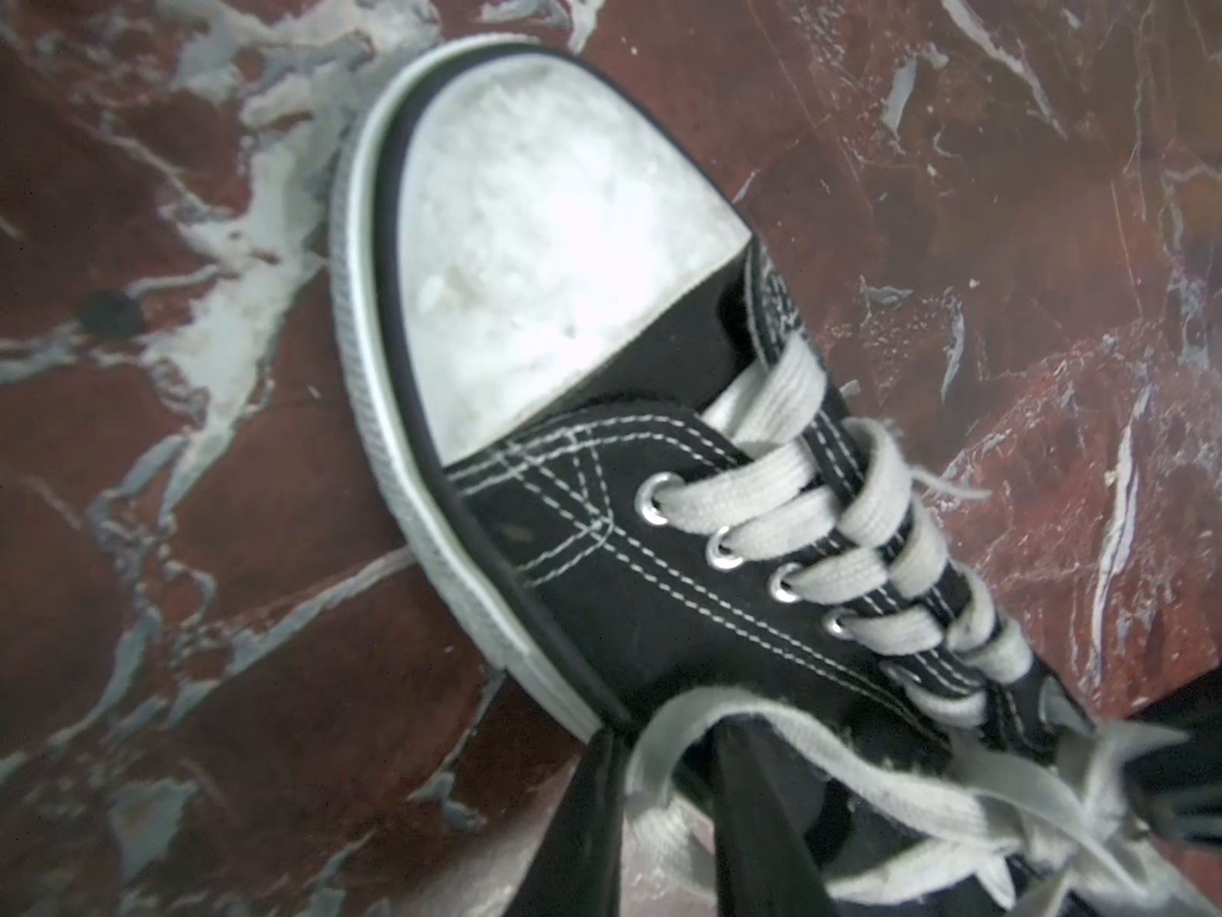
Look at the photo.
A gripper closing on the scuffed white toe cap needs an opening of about 53 millimetres.
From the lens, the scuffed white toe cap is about 80 millimetres away.
